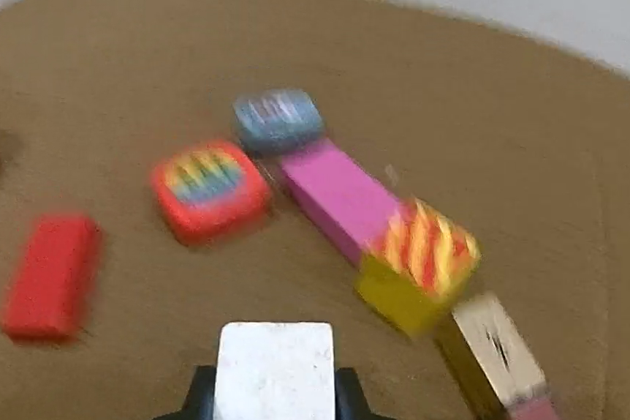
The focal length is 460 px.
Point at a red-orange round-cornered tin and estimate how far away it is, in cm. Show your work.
Pixel: (210, 190)
Edge pixels: (161, 210), (258, 170)
Size in the image = √((258 − 161)² + (210 − 170)²) = 105 px
Physical size ≈ 4.7 cm
Distance from the camera = focal length × physical size / size in the image = 460 × 4.7 / 105 = 20.6 cm
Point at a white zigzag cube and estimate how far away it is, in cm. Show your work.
Pixel: (275, 372)
Edge pixels: (215, 390), (333, 390)
Size in the image = 333 − 215 = 118 px
Physical size ≈ 3.0 cm
Distance from the camera = focal length × physical size / size in the image = 460 × 3.0 / 118 = 11.7 cm
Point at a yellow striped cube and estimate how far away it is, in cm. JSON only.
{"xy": [418, 265], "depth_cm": 14.9}
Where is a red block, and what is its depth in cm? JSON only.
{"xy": [61, 259], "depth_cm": 18.1}
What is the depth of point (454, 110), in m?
0.258
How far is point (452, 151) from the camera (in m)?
0.233
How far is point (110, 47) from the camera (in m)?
0.366
